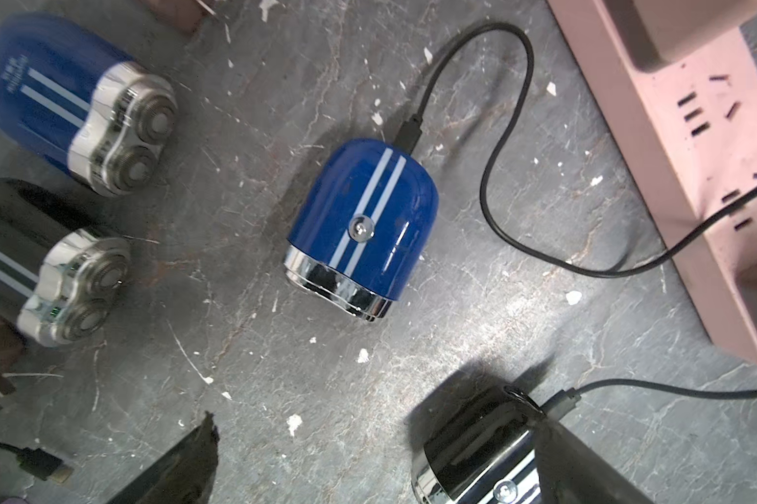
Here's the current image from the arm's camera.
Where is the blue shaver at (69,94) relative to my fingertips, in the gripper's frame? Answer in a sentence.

You'd move 12.1 cm to the left, 8.4 cm up and 8.1 cm forward.

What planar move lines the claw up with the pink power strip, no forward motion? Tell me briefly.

Jog 12.8 cm to the right and 7.6 cm up.

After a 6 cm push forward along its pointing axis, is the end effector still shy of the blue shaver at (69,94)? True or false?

true

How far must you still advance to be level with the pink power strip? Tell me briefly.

Approximately 7.9 cm.

